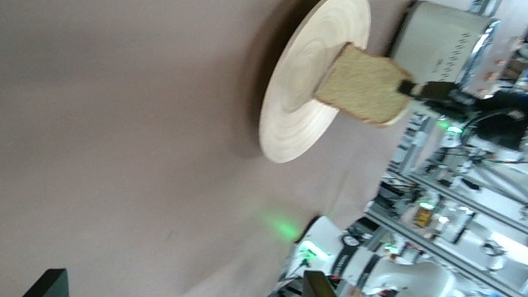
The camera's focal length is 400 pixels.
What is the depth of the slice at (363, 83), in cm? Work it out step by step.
Actual size ≈ 14.0 cm
Edge pixels: (330, 68), (408, 105)
Apparent size = √((408 - 330)² + (105 - 68)²) = 86 px
Depth = focal length × actual size / apparent size = 400 × 14.0 / 86 = 65.1 cm
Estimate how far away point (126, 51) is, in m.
0.387
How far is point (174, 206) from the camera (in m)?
0.582
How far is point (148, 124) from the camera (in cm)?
45.8
